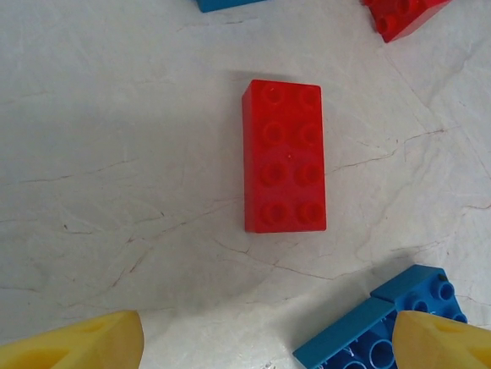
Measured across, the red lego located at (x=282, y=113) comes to 34 mm.
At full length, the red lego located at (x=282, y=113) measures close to 62 mm.
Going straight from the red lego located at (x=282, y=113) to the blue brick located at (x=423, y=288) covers 102 mm.
